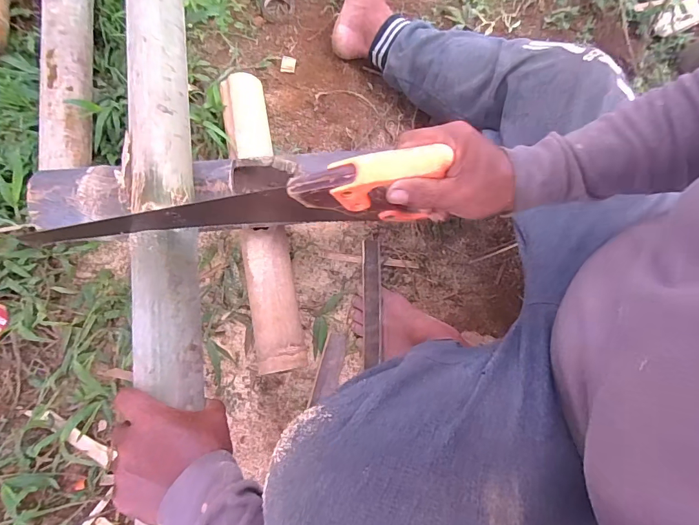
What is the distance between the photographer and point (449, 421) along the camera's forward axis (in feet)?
0.848

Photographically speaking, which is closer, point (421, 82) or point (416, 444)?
point (416, 444)

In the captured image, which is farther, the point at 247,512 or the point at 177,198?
the point at 177,198

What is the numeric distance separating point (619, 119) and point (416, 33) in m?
0.432

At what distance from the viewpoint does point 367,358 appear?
22.92 inches

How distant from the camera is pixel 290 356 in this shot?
55.0 centimetres

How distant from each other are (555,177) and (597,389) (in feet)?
0.552

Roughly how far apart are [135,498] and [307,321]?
0.328 m

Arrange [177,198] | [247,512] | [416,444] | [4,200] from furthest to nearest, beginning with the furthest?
[4,200] → [177,198] → [247,512] → [416,444]

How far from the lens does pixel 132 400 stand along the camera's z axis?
371 mm

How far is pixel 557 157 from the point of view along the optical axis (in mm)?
327

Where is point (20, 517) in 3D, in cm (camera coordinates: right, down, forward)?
(-42.9, 33.2, 52.0)

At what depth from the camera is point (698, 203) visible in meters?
0.236

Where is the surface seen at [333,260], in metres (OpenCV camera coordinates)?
(-0.026, -0.004, 0.657)

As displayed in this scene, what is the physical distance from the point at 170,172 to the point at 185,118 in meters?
0.076

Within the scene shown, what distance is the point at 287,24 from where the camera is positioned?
2.544ft

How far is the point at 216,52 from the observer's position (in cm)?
74.5

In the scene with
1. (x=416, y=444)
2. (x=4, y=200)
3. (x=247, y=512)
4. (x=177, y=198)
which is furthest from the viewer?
(x=4, y=200)

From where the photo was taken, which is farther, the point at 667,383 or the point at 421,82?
the point at 421,82

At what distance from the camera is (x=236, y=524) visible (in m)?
0.296

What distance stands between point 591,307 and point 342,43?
63.0 centimetres

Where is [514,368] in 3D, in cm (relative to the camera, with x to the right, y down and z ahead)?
(13.8, 8.8, 33.3)

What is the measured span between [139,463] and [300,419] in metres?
0.174
